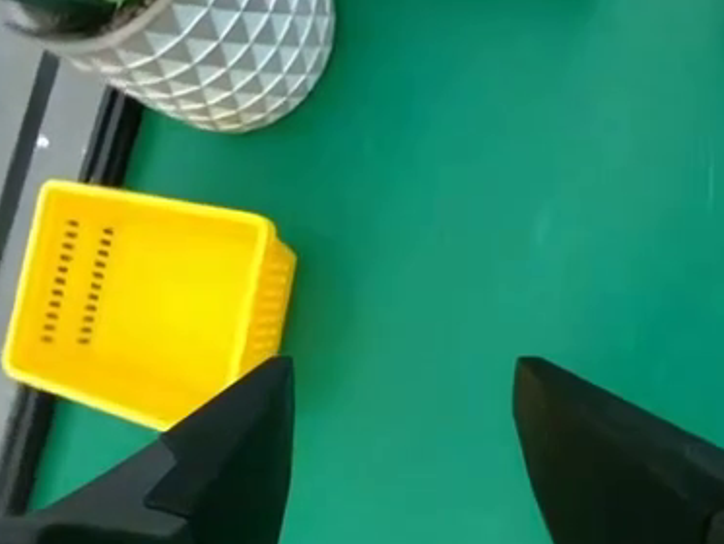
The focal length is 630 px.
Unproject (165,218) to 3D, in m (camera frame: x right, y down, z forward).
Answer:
(-0.110, -0.030, 0.348)

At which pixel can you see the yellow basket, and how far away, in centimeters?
(140,302), 38.8 centimeters

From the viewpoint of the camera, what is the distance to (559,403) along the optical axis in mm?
87

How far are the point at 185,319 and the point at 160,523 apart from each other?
33.6 cm

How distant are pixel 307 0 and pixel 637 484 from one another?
1.017 feet

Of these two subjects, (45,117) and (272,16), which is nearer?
(272,16)

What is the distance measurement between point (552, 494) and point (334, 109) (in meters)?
0.306

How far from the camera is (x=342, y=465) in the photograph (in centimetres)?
34.2

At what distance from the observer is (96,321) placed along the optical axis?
0.393 m

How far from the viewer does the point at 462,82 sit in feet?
1.113

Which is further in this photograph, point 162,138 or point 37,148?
point 37,148

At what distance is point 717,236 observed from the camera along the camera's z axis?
0.288 m

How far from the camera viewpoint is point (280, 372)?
0.097 m

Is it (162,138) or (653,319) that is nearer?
(653,319)

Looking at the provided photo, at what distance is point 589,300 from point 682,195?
6.4 centimetres

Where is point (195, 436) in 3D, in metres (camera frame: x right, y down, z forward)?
(-0.020, 0.019, 0.073)

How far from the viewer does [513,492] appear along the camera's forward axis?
309mm

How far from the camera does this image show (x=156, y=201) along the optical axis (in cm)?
32.1
